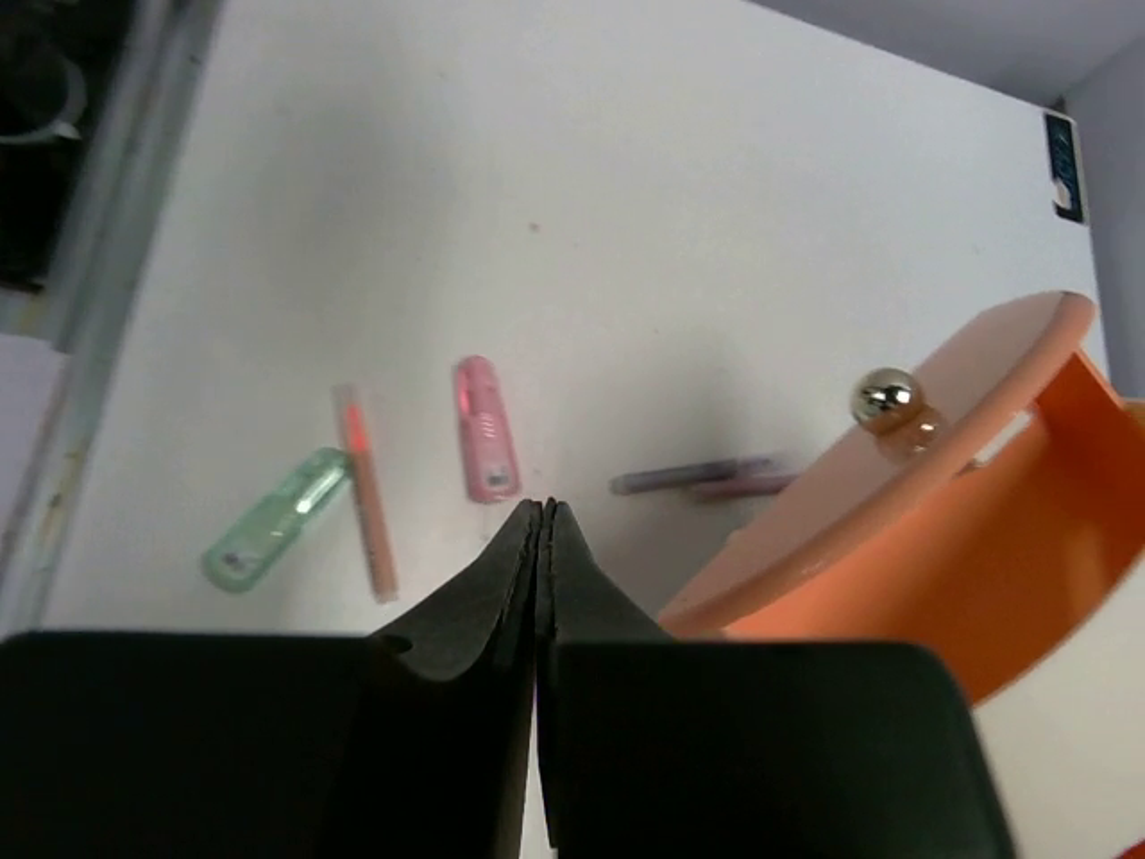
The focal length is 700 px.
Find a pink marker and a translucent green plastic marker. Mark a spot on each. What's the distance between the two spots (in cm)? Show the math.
Pink marker: at (487, 439), depth ~ 39.4 cm
Translucent green plastic marker: at (240, 559), depth ~ 34.5 cm
Difference in the image plane ~ 13.1 cm
Depth difference = 39.4 - 34.5 = 4.9 cm
Distance = sqrt(difference in the image plane**2 + depth difference**2) = sqrt(13.1**2 + 4.9**2) = 14.0 cm
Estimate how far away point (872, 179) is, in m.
0.55
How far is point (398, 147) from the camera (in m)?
0.43
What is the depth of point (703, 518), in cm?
43.2
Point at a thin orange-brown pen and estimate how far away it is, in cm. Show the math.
Pixel: (351, 421)
Edge pixels: (345, 386), (388, 598)
Size in the image = sqrt((388 - 345)**2 + (598 - 386)**2) = 216 px
Real size ~ 11.8 cm
Distance = focal length * real size / size in the image = 700 * 11.8 / 216 = 38.2 cm
